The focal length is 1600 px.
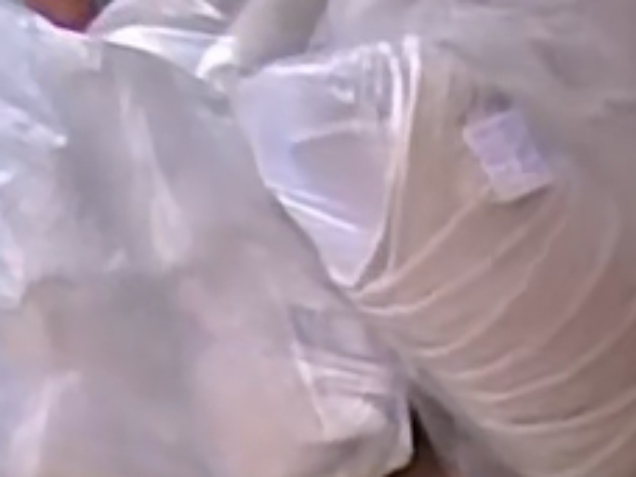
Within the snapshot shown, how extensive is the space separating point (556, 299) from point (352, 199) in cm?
14.6

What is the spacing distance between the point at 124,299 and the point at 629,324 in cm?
32.8

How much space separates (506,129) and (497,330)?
125 mm

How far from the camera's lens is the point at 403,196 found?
0.97m

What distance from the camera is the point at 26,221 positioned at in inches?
42.05

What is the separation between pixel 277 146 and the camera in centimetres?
109.5

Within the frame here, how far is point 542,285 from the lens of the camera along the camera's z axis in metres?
0.98

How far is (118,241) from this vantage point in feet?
3.50

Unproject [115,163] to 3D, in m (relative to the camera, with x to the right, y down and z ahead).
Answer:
(-0.136, -0.050, 1.083)

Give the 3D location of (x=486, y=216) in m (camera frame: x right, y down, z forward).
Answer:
(0.102, -0.013, 0.963)

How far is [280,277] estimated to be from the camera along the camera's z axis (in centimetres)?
107.1

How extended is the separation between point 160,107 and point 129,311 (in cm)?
15.6

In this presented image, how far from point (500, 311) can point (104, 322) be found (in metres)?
0.26

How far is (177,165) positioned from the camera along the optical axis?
1.10 metres

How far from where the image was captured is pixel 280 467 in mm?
1032

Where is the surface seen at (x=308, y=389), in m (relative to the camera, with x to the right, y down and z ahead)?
(-0.006, 0.098, 1.032)

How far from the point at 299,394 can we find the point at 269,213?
0.14m

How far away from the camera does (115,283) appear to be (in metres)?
1.05
